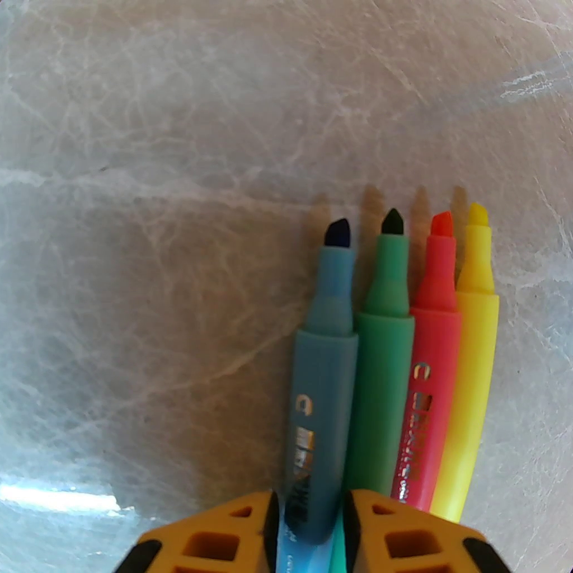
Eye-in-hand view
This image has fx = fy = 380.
**Question:** If the photo were rotated 180 degrees, which side of the blue pen at pixel [327, 341] would the red pen at pixel [436, 341] be on, right or left?
**Answer:** Left.

**Question:** To make the yellow pen at pixel [479, 303]'s bounding box enclose the green pen at pixel [384, 323] as well, do you extend it on the left or right side?
**Answer:** Left.

**Question:** After turning the printed photo 360 degrees, which side of the red pen at pixel [436, 341] is the blue pen at pixel [327, 341] on, right or left?
**Answer:** Left.

**Question:** Would the yellow pen at pixel [479, 303] be on the right or left hand side of a person facing the camera head-on?
**Answer:** Left.

